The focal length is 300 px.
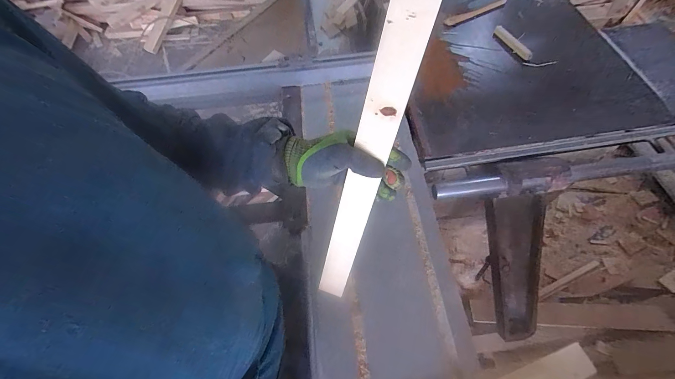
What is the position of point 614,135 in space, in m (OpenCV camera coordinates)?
(0.793, -0.153, 0.850)

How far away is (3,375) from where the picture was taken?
0.142 metres

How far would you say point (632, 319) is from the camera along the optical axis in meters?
1.233

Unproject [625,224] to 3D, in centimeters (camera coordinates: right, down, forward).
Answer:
(175.6, 21.5, 181.1)

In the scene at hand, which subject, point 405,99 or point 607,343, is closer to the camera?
point 405,99

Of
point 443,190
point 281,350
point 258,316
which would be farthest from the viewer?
point 443,190

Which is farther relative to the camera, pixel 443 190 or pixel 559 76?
pixel 559 76

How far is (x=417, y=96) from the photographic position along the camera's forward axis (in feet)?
2.974

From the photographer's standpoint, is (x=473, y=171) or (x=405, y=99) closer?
(x=405, y=99)

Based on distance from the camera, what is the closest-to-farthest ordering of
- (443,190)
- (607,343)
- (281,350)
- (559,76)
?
(281,350), (443,190), (559,76), (607,343)

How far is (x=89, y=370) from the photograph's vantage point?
6.88 inches

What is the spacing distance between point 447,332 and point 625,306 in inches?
49.97

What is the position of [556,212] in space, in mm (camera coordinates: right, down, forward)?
(1318, 141, 1787)

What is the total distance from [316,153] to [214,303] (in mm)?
208

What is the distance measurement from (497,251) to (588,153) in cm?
49.2

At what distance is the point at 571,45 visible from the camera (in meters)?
1.120

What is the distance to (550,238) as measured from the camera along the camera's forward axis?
66.54 inches

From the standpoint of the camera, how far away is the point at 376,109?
0.366 metres

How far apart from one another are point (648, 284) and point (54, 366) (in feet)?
7.699

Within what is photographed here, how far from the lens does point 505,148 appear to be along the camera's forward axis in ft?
2.660

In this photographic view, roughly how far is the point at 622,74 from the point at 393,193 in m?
1.117

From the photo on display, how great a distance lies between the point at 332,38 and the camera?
4.391ft

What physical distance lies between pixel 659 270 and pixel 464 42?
5.808ft
